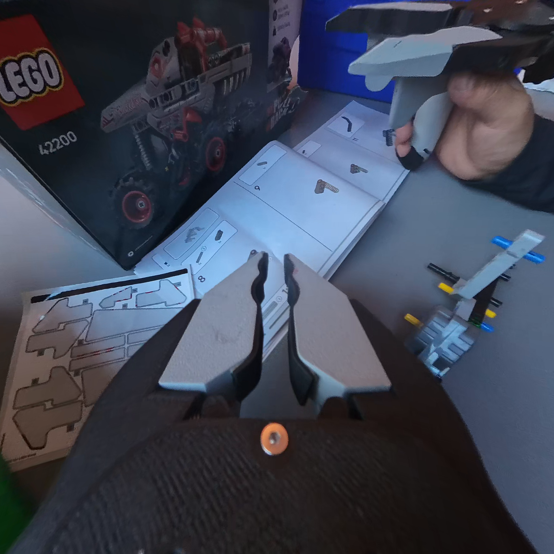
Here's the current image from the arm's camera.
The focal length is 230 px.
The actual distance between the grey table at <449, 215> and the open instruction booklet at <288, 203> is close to seventeen centimetres.
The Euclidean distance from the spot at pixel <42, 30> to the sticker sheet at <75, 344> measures sixteen centimetres.
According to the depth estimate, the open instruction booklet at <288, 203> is twenty-two centimetres from the camera.
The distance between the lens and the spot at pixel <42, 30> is nine centimetres.
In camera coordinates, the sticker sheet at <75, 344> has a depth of sixteen centimetres.
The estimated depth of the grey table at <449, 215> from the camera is twenty-five centimetres.
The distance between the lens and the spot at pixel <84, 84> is eleven centimetres.
